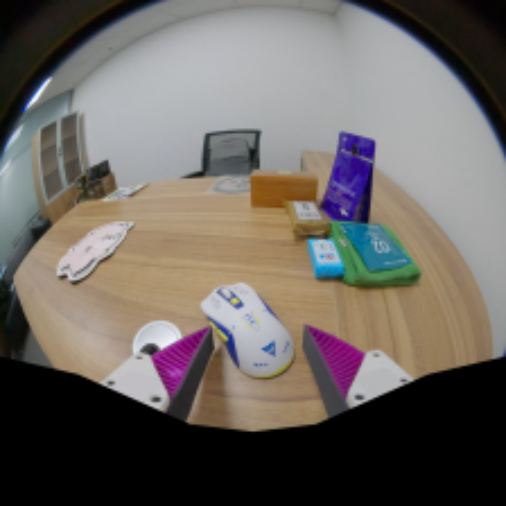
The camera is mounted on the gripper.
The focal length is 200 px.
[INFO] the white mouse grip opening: 0.055 m
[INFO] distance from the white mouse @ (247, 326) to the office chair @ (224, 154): 1.230 m
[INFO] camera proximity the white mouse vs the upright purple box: The white mouse
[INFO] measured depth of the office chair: 1.166 m
